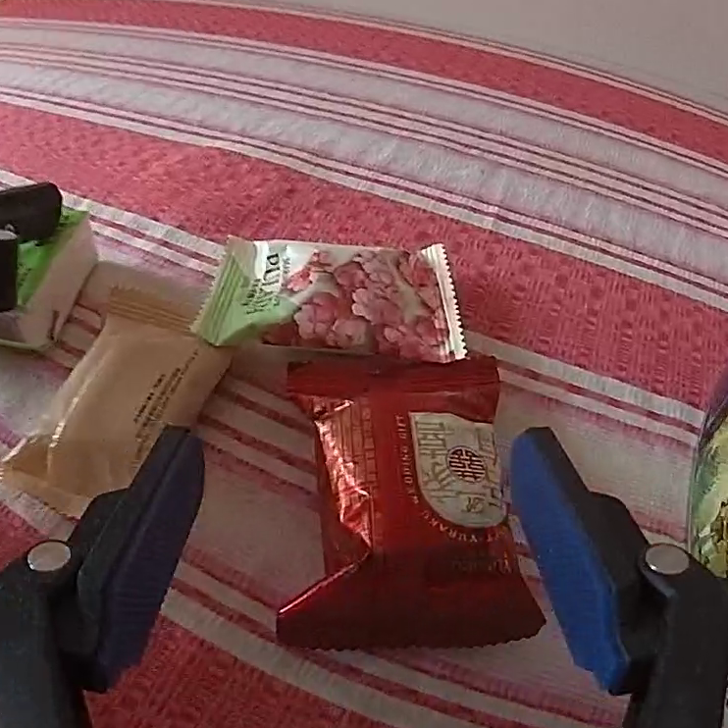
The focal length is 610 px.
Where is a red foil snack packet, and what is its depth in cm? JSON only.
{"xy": [415, 537], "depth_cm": 11.9}
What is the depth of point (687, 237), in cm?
23.2
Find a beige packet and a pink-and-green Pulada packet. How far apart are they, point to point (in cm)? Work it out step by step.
Beige packet: pixel (148, 373), depth ≈ 15.7 cm
Pink-and-green Pulada packet: pixel (388, 301), depth ≈ 17.6 cm
Difference in the image plane ≈ 6.8 cm
Depth difference = 17.6 − 15.7 = 1.9 cm
Total distance = √(difference in the image plane² + depth difference²) = √(6.8² + 1.9²) = 7.1 cm
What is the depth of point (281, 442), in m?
0.165
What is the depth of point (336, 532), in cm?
12.7
